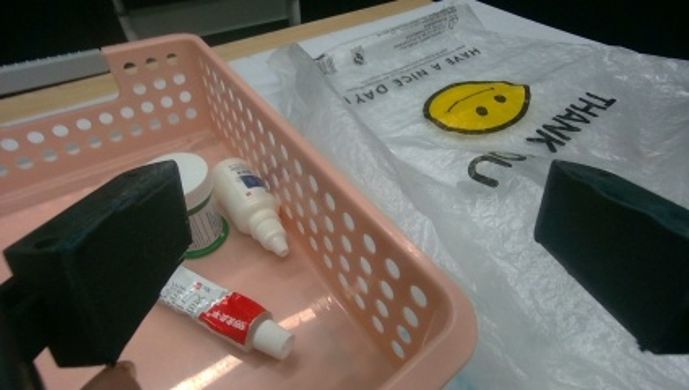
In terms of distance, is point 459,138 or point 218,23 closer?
point 459,138

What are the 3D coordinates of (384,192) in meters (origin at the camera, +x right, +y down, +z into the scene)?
(0.030, -0.002, 0.268)

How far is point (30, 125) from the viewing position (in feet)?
0.797

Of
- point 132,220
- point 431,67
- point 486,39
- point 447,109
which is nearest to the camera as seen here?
point 132,220

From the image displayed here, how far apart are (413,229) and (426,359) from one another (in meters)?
0.144

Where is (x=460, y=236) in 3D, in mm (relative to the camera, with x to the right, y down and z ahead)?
(79, 28, 240)

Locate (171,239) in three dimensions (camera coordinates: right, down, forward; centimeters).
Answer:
(-3.8, 1.0, 7.7)

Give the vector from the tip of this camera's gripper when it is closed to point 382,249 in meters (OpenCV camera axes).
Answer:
(0.011, 0.026, 0.035)

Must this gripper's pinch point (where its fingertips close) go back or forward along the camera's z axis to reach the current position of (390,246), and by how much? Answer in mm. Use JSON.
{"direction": "forward", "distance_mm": 30}

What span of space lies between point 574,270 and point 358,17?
55.0cm

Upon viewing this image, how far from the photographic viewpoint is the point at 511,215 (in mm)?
253

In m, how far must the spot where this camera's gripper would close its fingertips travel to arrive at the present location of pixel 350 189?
0.046

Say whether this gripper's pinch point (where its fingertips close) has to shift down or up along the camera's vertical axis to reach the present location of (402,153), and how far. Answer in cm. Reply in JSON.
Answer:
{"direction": "up", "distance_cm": 3.1}

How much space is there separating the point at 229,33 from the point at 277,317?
5.889 feet

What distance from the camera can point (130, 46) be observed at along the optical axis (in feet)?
0.833

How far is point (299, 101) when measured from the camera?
14.08 inches

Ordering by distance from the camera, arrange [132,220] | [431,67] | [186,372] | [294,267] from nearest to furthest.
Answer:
1. [132,220]
2. [186,372]
3. [294,267]
4. [431,67]

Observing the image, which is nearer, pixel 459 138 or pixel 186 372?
pixel 186 372

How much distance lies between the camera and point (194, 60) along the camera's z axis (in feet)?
0.899

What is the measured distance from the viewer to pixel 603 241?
6.8 cm

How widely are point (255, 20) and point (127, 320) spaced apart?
1897 millimetres

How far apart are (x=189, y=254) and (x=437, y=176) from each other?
18.9cm

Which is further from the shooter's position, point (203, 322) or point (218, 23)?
point (218, 23)

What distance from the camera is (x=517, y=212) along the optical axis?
255 mm

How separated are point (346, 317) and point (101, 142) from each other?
23.3 cm

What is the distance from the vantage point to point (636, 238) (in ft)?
0.202

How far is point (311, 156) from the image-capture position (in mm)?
168
